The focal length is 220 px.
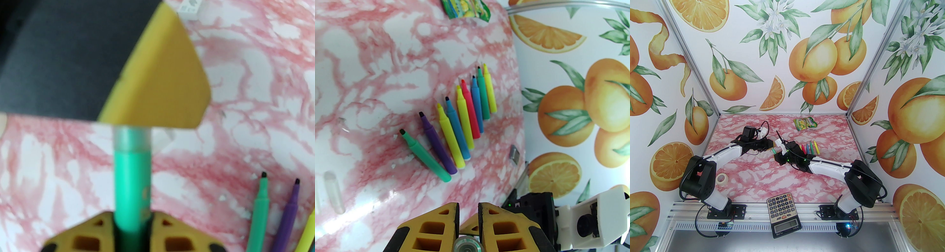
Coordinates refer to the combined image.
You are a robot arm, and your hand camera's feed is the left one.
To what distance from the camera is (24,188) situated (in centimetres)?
24.5

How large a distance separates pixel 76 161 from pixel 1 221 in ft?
0.576

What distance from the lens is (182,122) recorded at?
68mm

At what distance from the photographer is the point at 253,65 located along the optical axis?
0.769 ft

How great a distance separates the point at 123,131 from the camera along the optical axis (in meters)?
0.080

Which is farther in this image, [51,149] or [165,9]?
[51,149]

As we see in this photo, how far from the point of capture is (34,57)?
43mm

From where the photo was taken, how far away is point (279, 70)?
0.729ft

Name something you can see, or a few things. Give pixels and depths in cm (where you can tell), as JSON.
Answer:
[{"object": "clear cap", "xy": [131, 139]}, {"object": "slim green plastic marker", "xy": [131, 181], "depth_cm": 8.3}]

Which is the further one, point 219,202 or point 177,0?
point 177,0

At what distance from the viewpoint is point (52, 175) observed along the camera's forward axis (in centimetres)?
24.3

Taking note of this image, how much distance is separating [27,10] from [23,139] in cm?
29.4

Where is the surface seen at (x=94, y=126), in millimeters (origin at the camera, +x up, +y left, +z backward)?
(-1, 76, -256)

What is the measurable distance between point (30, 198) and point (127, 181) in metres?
0.234

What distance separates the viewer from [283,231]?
148mm

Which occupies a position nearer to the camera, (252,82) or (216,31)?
(252,82)

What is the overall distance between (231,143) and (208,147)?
0.024m

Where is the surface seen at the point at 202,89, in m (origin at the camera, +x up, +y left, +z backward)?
(0.012, -0.015, -0.069)
